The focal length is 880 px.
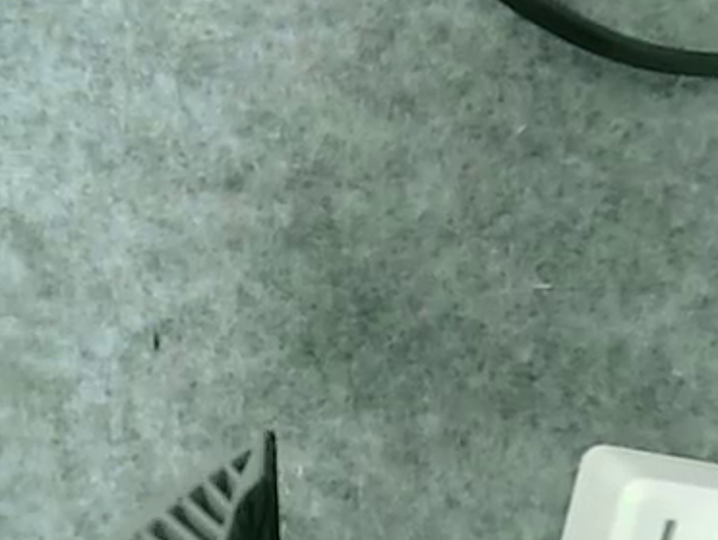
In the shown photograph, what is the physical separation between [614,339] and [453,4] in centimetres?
5.8

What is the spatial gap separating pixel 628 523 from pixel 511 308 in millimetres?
37

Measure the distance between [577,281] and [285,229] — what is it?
0.05 metres

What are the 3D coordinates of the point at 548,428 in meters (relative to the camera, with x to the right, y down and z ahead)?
(0.032, 0.027, 0.147)

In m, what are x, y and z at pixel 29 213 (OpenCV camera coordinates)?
(-0.050, -0.009, 0.135)

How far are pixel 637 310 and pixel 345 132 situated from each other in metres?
0.05

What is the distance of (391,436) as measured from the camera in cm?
14.7

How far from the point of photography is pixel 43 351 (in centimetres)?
14.2

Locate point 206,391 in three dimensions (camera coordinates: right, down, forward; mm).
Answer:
(-25, 20, 145)

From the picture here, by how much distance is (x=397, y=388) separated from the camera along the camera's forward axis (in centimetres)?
14.4

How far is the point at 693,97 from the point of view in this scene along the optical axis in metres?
0.13

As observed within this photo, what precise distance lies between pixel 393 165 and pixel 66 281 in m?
0.06

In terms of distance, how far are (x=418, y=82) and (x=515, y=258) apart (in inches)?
1.22

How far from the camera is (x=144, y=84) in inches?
5.06

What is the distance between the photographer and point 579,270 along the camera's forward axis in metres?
0.14

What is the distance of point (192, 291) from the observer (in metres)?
0.14

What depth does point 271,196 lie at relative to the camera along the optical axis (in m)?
0.13

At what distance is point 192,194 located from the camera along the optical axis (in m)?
0.13
